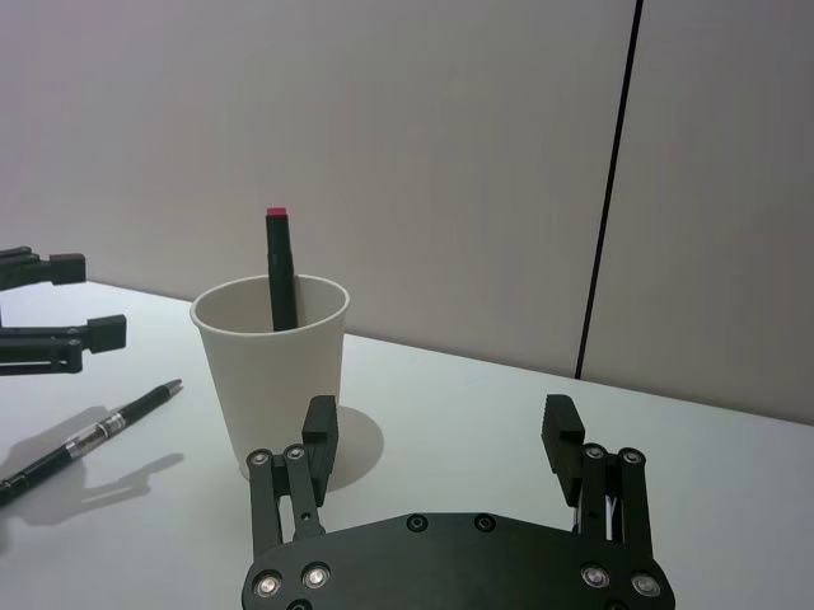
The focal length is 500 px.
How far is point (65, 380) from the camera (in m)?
0.41
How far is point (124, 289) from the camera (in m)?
0.60
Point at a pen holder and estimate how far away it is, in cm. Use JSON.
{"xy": [274, 369], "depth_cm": 26.0}
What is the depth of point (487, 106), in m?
0.38
